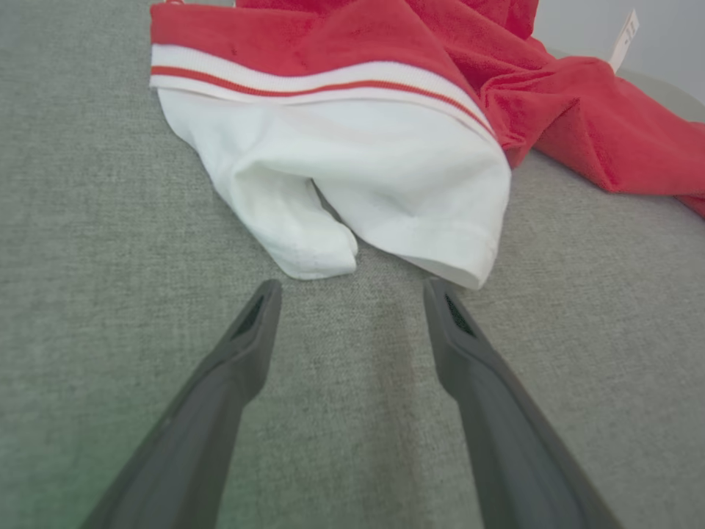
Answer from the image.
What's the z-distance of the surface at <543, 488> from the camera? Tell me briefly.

Depth: 2.2 in.

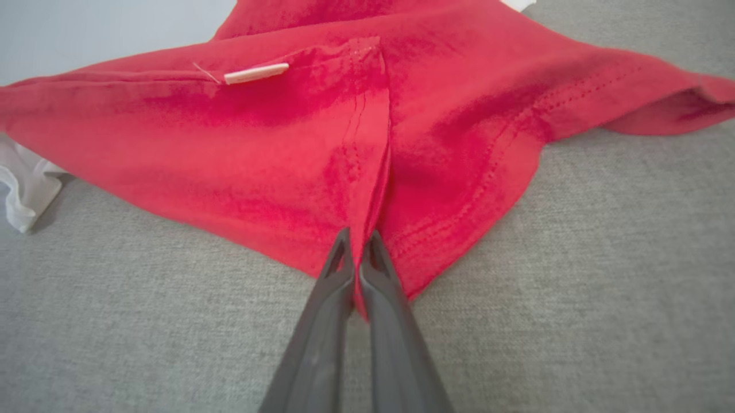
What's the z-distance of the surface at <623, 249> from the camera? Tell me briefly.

Depth: 3.5 in.

